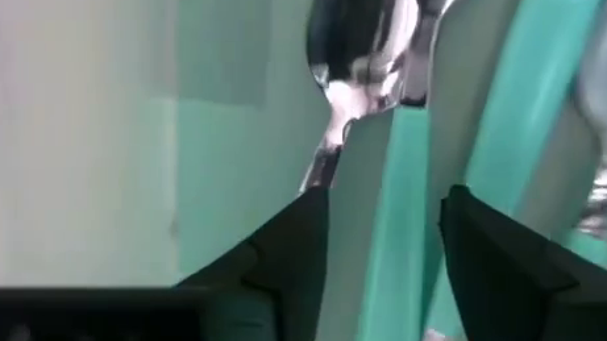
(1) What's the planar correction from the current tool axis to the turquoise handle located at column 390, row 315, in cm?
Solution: 0.2 cm right, 3.8 cm down
